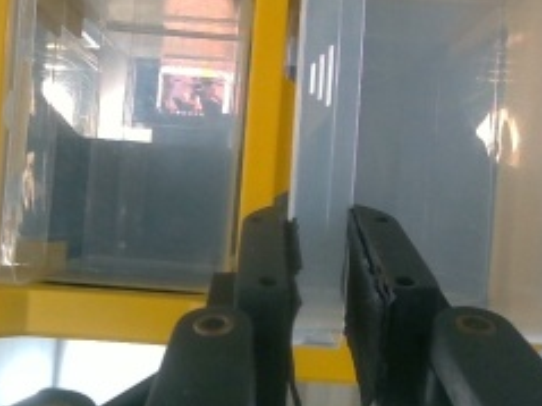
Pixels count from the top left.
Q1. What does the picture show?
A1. A black gripper is closing around the edge of a clear plastic container, with a yellow frame and another clear container beside it.

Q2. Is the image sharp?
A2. No, it's rather soft and blurry

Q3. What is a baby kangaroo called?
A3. A joey

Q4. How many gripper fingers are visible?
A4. Two

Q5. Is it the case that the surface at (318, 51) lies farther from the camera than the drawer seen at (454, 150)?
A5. no

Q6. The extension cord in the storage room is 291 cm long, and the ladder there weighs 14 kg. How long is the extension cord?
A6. The extension cord is 291 cm long.

